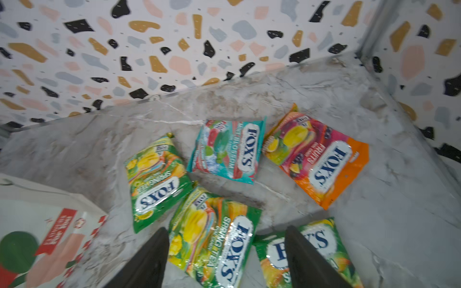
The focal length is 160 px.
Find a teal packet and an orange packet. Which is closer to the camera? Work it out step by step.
Teal packet: at (226, 153), depth ~ 32.2 cm
Orange packet: at (320, 157), depth ~ 28.7 cm
Compare the depths: 28.7 < 32.2
Answer: orange packet
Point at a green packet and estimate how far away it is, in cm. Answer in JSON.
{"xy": [159, 181], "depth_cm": 34.0}
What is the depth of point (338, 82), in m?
0.388
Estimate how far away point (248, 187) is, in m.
0.319
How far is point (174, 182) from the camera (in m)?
0.335
